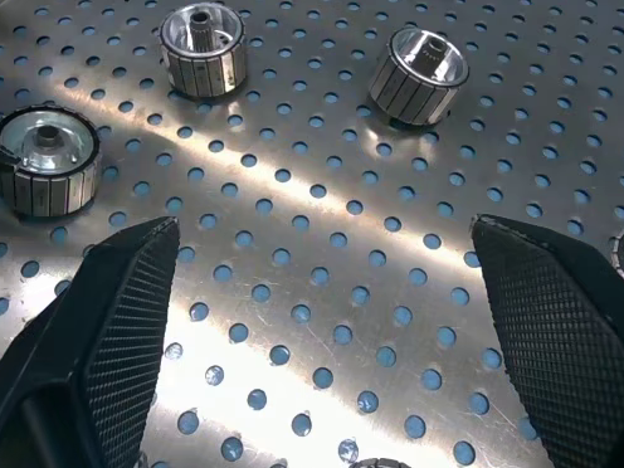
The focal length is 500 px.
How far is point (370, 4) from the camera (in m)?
0.261
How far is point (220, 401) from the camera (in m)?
0.157
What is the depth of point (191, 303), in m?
0.174
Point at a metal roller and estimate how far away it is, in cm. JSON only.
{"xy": [422, 72], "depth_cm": 20.4}
